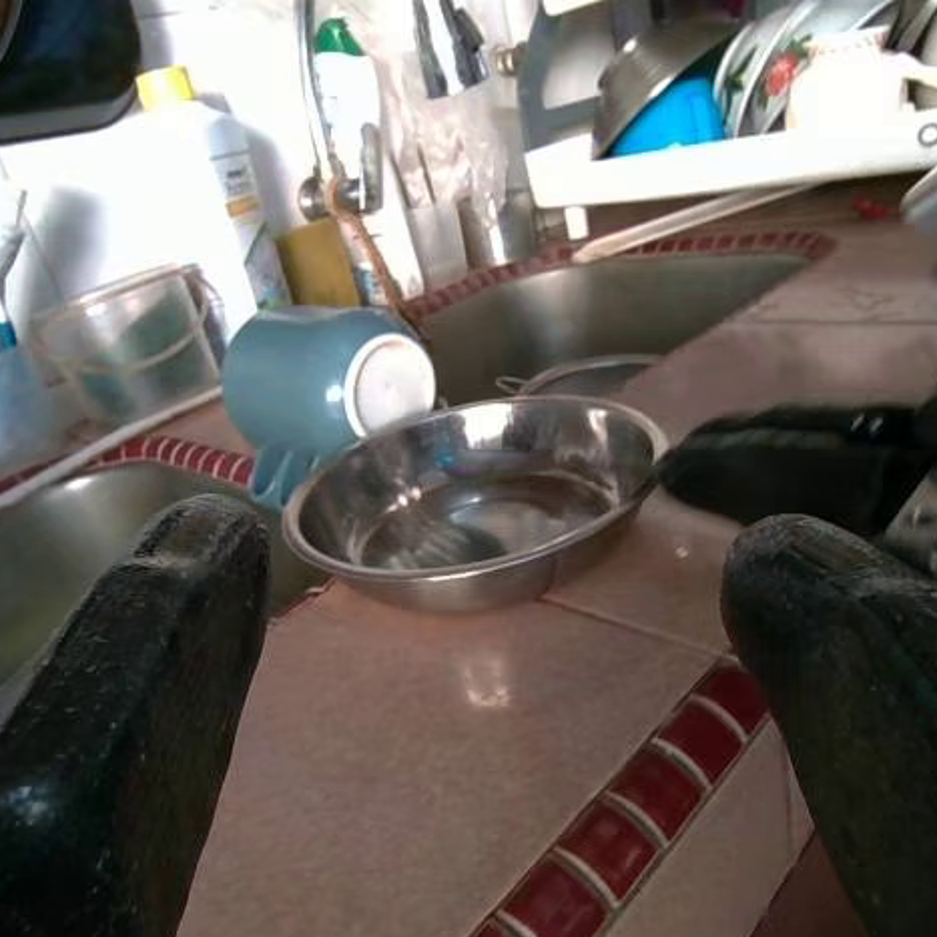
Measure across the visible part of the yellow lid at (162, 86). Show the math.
Real size: about 3.8 cm
Opposite edges: (139, 93), (190, 80)
Apparent size = sqrt((190 - 139)^2 + (93 - 80)^2) = 53 px
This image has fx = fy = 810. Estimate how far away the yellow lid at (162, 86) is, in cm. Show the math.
Distance = focal length * real size / apparent size = 810 * 3.8 / 53 = 58.1 cm
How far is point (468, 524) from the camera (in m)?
0.334
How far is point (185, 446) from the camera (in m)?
0.529
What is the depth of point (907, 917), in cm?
7.0
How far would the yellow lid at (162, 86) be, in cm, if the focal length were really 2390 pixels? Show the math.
Distance = focal length * real size / apparent size = 2390 * 3.8 / 53 = 171.4 cm
